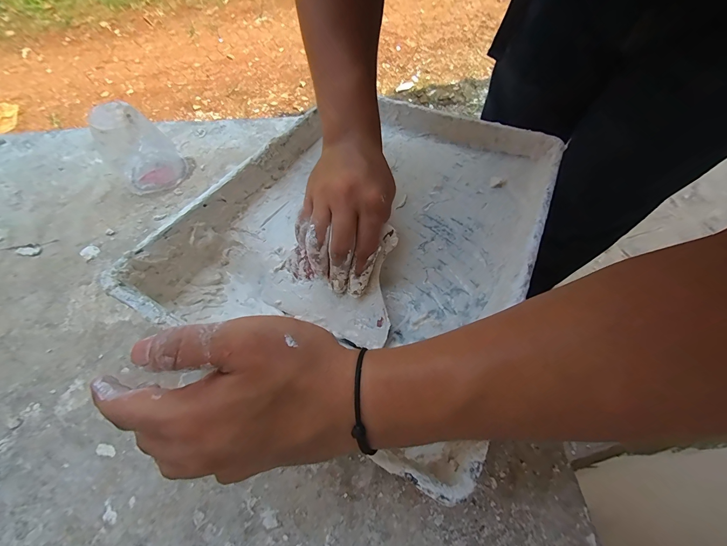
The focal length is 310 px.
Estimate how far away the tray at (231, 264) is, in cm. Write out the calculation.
Opposite edges: (114, 263), (472, 491)
Physical size ~ 40.3 cm
Apparent size = sqrt((472 - 114)**2 + (491 - 263)**2) = 424 px
Distance = focal length * physical size / apparent size = 310 * 40.3 / 424 = 29.5 cm
